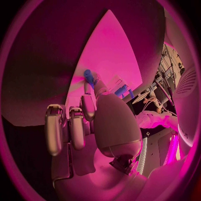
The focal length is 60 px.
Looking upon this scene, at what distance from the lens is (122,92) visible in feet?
0.62

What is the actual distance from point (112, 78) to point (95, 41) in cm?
10.4

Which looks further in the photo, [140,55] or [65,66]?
[140,55]

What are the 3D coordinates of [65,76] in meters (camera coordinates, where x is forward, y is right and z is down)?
(0.096, -0.066, -0.038)

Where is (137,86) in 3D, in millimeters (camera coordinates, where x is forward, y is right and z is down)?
(326, 261, -73)

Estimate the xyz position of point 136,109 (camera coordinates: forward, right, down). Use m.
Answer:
(2.119, 1.638, 0.323)

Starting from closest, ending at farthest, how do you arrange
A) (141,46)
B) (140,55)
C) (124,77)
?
(141,46) → (140,55) → (124,77)

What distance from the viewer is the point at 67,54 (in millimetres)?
68

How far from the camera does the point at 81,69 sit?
9.7cm

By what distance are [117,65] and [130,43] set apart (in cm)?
5.2

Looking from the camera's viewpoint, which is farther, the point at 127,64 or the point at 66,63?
the point at 127,64

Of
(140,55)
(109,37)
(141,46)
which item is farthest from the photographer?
(140,55)

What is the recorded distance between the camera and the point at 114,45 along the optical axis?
0.258 ft

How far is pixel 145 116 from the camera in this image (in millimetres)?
325

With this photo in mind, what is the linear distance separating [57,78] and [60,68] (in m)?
0.02

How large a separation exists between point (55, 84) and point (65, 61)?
0.05m

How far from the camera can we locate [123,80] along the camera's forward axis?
0.542ft

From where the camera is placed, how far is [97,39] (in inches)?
2.56

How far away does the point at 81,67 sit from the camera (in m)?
0.09

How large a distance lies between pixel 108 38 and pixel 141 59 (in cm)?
13.0

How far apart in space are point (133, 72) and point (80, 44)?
18.1 cm

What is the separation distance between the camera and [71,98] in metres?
0.16
